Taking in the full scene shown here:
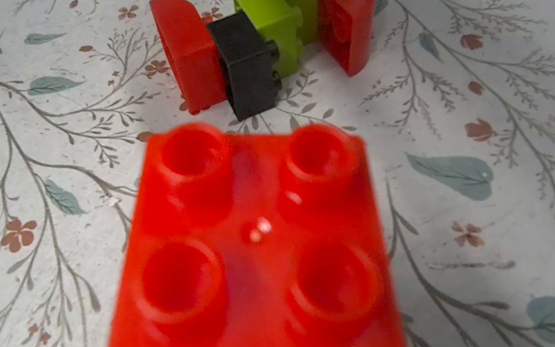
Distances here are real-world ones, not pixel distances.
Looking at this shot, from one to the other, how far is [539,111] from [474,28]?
0.192 feet

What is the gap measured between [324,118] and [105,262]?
0.111 metres

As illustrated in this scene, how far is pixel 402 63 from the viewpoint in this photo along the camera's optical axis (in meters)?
0.217

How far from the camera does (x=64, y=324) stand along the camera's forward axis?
151mm

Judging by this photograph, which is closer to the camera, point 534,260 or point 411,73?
point 534,260

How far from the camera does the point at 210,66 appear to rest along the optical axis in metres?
0.193

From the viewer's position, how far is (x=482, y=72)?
0.209 meters

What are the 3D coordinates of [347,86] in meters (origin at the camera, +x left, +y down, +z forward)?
(-0.033, -0.039, 0.211)

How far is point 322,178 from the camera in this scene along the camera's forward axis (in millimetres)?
70

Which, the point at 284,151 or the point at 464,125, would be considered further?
the point at 464,125

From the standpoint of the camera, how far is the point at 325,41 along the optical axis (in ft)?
0.737

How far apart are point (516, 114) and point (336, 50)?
8.5 centimetres

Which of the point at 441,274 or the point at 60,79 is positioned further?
the point at 60,79

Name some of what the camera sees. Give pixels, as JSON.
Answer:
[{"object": "big red brick", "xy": [255, 337]}]

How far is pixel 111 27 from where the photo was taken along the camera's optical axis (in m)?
0.253

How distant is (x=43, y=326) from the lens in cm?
15.1

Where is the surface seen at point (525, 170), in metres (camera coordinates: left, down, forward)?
(-0.098, -0.001, 0.176)

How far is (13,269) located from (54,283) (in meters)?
0.020
